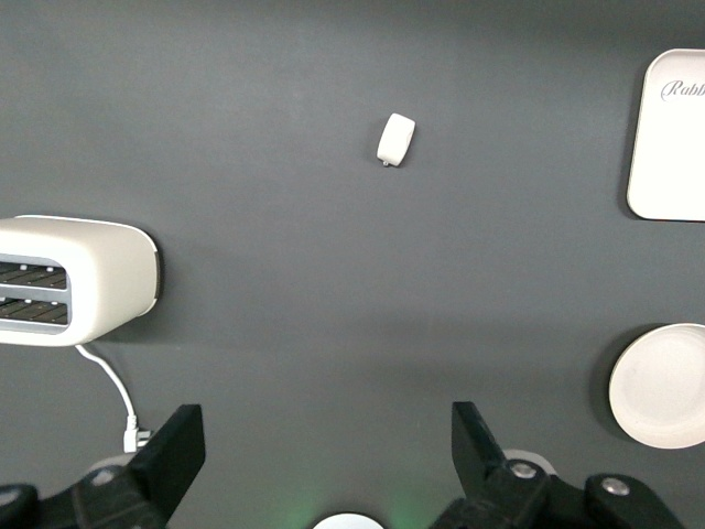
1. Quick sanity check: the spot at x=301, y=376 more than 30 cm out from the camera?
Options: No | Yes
Yes
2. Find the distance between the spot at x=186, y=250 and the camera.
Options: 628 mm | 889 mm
628 mm
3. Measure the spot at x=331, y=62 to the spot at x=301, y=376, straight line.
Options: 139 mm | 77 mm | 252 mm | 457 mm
457 mm
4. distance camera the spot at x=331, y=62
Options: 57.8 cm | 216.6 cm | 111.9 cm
57.8 cm
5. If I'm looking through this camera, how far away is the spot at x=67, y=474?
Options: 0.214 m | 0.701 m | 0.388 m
0.701 m
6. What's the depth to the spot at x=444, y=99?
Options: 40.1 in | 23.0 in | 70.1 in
23.0 in
